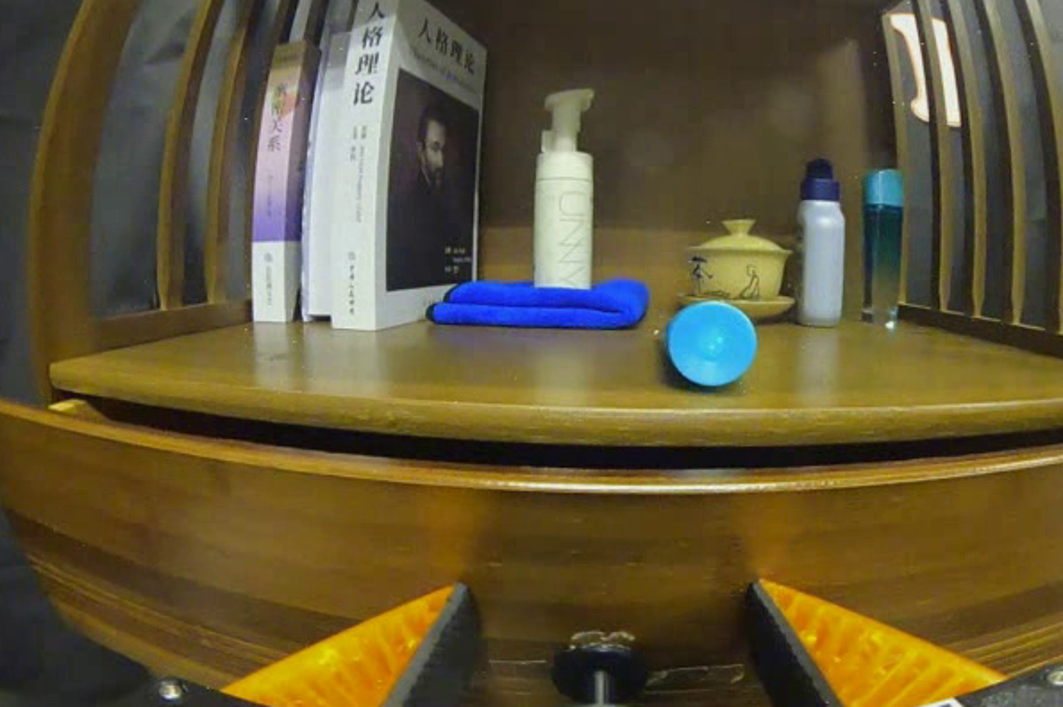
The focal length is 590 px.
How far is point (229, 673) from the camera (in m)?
0.16
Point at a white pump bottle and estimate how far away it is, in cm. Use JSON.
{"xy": [567, 168], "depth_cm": 41.5}
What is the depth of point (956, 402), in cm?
19.0
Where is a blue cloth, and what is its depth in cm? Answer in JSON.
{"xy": [481, 302], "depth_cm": 38.8}
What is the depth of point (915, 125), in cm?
46.3
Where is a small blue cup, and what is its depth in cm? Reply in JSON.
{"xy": [710, 334], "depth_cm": 21.2}
